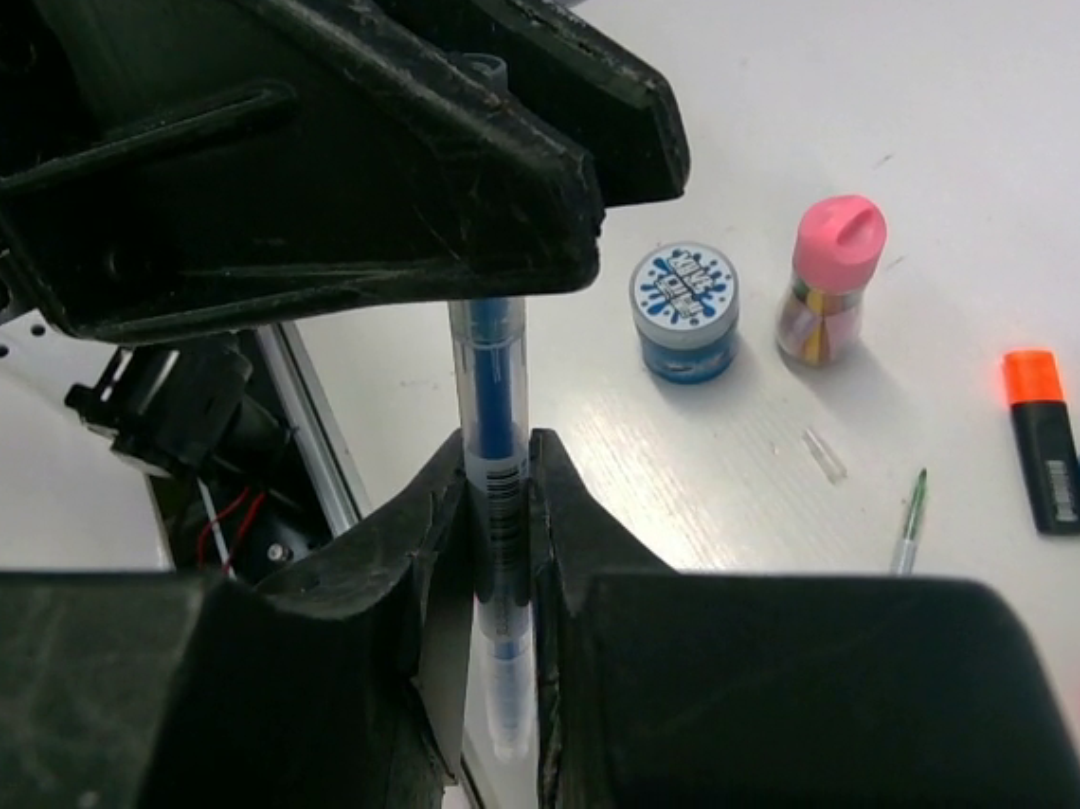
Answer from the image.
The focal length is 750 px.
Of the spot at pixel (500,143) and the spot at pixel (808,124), the spot at pixel (808,124) is lower.
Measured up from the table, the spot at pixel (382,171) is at 393mm.
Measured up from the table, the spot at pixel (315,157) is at 392mm.
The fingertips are 311mm off the table.
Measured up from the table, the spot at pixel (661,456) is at 0mm.
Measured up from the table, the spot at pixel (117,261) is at 374mm.
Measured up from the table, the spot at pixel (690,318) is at 68mm.
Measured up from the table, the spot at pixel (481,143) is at 398mm.
